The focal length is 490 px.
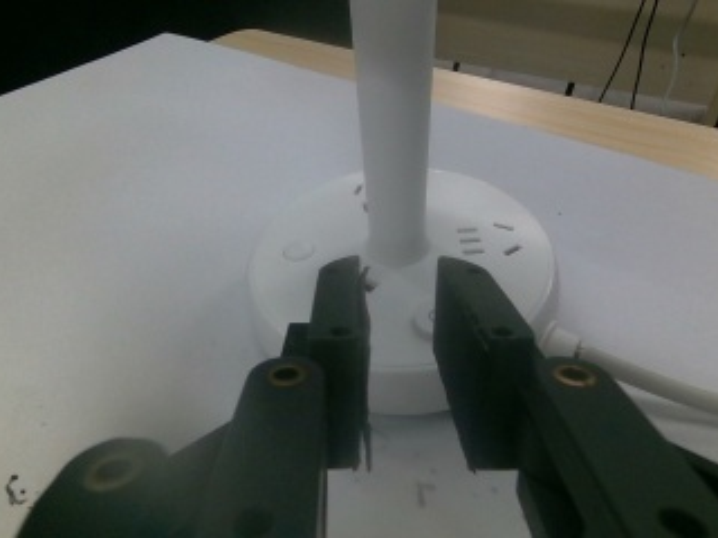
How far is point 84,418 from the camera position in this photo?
0.17 m

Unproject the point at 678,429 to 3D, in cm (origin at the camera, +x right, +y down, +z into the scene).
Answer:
(10.2, 5.1, 15.5)

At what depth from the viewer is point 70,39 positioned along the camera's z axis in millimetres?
721

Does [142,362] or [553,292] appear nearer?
[553,292]

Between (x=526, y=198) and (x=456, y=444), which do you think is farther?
(x=526, y=198)

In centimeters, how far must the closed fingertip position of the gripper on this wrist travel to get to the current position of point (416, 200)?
5.8

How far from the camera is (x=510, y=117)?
1.162 ft

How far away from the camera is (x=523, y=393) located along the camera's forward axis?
2.87 inches

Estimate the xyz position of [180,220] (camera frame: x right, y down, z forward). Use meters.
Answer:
(-0.094, -0.026, 0.258)

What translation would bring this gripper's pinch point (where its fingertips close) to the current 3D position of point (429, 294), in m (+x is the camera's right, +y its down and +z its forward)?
(0.016, 0.002, 0.052)

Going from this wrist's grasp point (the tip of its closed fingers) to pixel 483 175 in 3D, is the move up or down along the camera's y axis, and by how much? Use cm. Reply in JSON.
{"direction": "up", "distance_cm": 5.8}

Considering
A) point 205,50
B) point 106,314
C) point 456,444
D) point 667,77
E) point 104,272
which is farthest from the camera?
point 667,77

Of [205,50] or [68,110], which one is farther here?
[205,50]

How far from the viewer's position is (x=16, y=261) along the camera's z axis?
0.799 feet

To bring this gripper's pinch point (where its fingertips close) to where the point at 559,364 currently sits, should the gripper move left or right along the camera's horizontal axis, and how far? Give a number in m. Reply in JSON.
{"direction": "right", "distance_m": 0.022}

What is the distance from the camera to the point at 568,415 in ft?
0.20

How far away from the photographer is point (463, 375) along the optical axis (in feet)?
0.28

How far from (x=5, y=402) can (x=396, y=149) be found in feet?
0.56

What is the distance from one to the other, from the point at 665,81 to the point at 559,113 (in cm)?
106.0

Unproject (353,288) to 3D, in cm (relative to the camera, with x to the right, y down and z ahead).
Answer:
(-0.1, 0.4, 9.6)

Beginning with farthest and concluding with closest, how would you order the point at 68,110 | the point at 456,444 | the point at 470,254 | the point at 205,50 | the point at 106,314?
the point at 205,50 > the point at 68,110 > the point at 106,314 > the point at 470,254 > the point at 456,444

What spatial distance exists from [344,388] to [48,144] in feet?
1.15

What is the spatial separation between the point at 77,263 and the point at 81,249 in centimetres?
1.1

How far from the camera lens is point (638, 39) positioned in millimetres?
1150

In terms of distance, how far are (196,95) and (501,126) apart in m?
0.23

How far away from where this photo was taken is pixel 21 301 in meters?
0.22

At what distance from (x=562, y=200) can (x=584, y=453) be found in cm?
21.4
